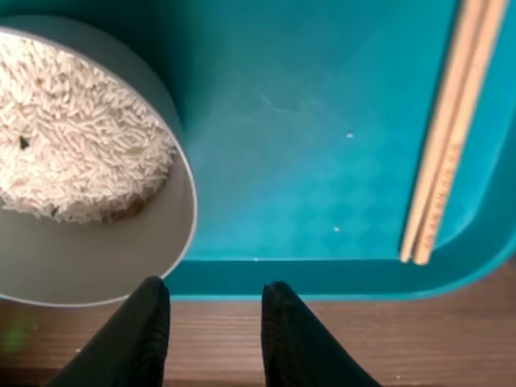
**Question:** left/right + up/down from the gripper axis to the teal tray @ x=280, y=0
[A] left by 2 cm, up by 5 cm
[B] left by 2 cm, down by 5 cm
[C] right by 2 cm, down by 5 cm
[D] right by 2 cm, up by 5 cm
**Answer:** D

**Question:** How far does the hand need to go straight ahead to be even with the teal tray?
[A] 20 cm
[B] 9 cm
[C] 43 cm
[D] 91 cm
**Answer:** B

